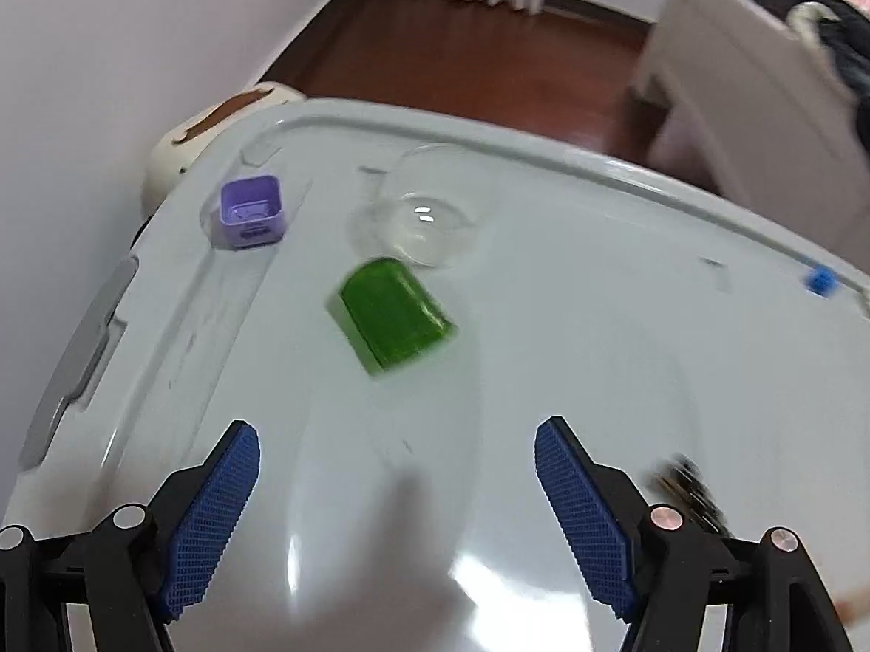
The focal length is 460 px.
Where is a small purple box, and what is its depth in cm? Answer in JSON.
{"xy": [250, 213], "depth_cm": 21.1}
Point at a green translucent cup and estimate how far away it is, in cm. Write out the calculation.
Location: (395, 316)
Edge pixels: (354, 270), (417, 357)
Span in pixels = sqrt((417 - 354)^2 + (357 - 270)^2) = 107 px
Real span: about 4.6 cm
Distance from the camera = focal length * real span / span in pixels = 460 * 4.6 / 107 = 19.8 cm
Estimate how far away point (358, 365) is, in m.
0.19
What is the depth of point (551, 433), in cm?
10.4
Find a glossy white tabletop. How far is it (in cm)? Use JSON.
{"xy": [656, 351], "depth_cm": 21.1}
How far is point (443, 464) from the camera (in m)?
0.17
